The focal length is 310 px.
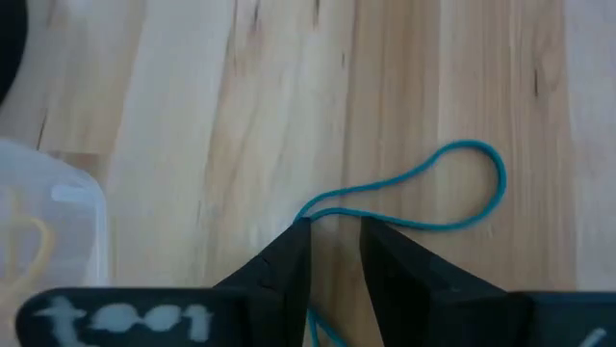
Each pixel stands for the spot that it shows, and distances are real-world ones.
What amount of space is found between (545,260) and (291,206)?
0.082 m

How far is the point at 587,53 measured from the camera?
10.4 cm

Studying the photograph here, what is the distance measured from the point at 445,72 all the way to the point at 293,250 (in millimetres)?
83

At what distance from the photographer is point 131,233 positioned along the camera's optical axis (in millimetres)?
119

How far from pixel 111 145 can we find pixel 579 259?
6.76 inches

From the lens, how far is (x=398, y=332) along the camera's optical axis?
7.4cm

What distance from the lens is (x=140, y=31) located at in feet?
0.447

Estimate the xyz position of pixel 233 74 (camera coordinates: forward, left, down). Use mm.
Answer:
(125, 31, -41)

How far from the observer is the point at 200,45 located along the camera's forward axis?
0.426 feet

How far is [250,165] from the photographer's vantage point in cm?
11.6

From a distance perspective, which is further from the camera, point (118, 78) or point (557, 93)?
point (118, 78)

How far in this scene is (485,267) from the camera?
9.7 centimetres

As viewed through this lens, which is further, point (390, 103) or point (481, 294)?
point (390, 103)

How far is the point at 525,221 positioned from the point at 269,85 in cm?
10.0

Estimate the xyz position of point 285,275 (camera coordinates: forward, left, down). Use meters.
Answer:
(0.065, 0.005, 0.021)

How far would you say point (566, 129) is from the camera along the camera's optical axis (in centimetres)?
10.1

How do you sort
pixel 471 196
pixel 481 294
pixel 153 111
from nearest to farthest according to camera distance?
pixel 481 294
pixel 471 196
pixel 153 111
